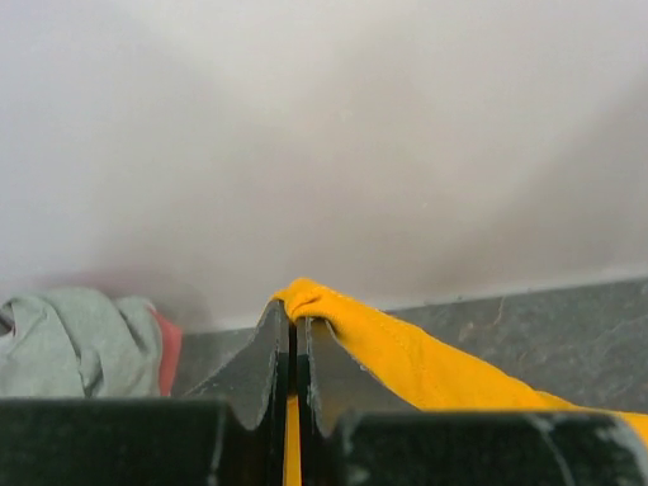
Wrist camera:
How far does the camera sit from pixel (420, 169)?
57.9 cm
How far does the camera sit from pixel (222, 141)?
51.7 cm
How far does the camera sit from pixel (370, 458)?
3.1 cm
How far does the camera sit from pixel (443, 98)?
51.1 cm
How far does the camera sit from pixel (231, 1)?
41.7 cm
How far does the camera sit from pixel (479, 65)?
48.9 cm
